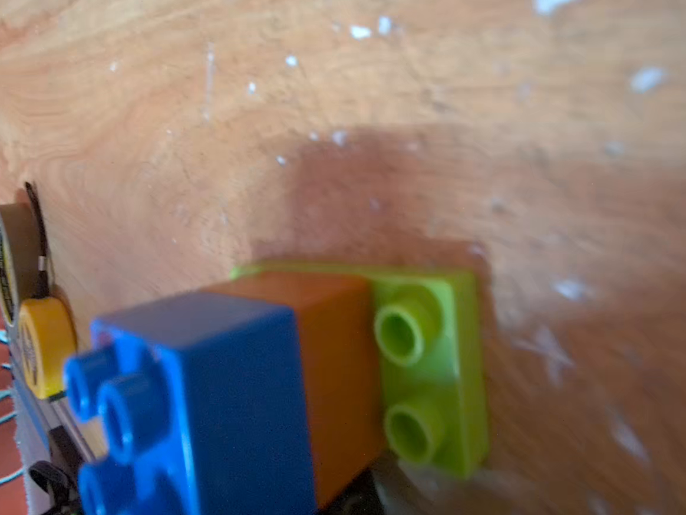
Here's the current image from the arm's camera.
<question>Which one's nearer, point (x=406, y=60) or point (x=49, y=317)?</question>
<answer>point (x=406, y=60)</answer>
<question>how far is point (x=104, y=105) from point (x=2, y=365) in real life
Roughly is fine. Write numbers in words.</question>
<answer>forty-five centimetres</answer>
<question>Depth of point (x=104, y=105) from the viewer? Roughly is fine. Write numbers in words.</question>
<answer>seventeen centimetres</answer>
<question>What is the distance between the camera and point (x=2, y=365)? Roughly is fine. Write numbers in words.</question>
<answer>forty-six centimetres</answer>
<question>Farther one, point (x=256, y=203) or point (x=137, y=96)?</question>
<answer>point (x=137, y=96)</answer>
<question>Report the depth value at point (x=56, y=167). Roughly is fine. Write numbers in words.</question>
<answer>twenty-three centimetres</answer>
